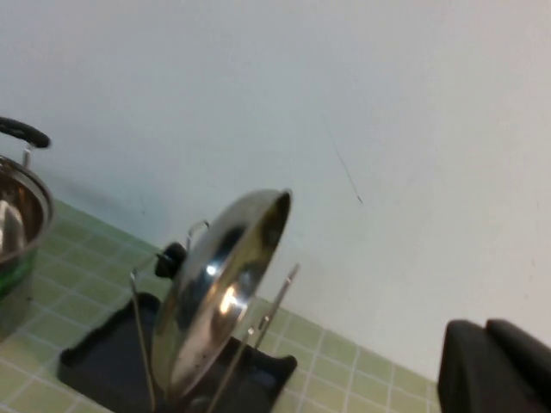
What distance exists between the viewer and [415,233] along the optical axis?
0.606 metres

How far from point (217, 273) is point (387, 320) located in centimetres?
36.3

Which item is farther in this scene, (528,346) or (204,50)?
(204,50)

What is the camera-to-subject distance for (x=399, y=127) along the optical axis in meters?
0.553

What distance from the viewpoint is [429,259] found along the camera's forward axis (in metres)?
0.615

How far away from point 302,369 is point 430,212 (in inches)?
9.18

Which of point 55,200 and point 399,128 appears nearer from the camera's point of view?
point 399,128

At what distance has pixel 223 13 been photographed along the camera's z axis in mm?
561

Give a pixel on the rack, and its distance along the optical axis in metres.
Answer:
[104,362], 0.519 metres

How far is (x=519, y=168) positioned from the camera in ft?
1.748

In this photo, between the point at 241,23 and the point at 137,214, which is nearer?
the point at 241,23

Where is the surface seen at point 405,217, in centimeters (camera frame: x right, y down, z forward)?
(15.1, -0.1, 60.0)

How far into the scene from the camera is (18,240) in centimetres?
55.7

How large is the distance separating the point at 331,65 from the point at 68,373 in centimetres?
39.9

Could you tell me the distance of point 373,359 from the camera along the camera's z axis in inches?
26.27

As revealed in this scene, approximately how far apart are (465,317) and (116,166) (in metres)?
0.486

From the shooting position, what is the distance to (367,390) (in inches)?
24.33

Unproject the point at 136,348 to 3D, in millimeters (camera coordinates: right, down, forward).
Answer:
(-144, 137, 549)
